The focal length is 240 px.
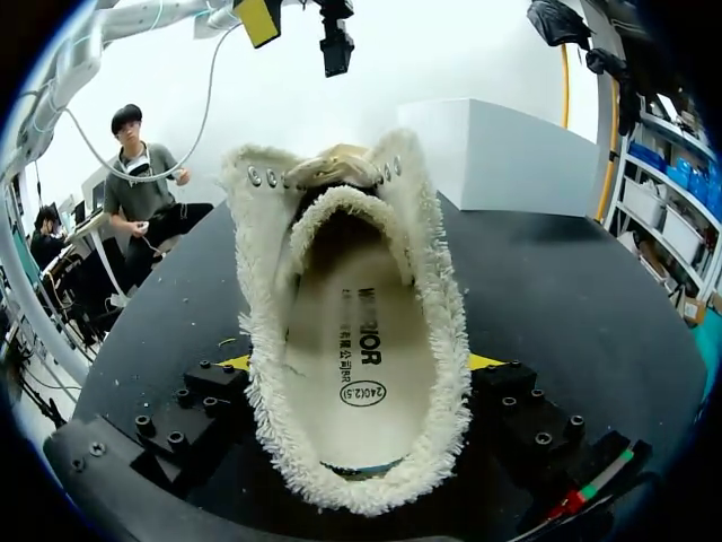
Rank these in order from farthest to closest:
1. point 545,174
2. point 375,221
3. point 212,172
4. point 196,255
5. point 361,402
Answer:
point 212,172, point 545,174, point 196,255, point 375,221, point 361,402

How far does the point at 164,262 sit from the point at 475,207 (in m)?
0.387

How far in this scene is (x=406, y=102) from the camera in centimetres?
114.9

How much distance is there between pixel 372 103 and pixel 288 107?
0.508 m

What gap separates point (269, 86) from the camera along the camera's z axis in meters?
1.047

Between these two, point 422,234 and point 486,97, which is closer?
point 422,234

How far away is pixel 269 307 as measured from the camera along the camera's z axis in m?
0.078

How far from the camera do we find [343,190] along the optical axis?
93 millimetres

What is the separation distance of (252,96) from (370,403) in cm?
163.9

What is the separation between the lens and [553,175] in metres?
0.240

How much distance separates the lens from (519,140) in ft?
0.701

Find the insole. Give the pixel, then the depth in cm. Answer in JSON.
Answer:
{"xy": [340, 328], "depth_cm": 10.5}

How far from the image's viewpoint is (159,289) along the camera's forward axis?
0.168 metres

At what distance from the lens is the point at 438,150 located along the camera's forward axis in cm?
31.4

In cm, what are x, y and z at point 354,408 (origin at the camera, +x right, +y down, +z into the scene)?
(-0.3, 5.1, 7.7)

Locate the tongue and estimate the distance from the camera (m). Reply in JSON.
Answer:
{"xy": [351, 208], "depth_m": 0.097}

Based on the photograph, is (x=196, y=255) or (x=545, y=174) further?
(x=545, y=174)

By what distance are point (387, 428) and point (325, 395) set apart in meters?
0.026

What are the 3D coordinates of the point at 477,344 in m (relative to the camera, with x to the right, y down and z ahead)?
(0.065, 0.044, 0.120)
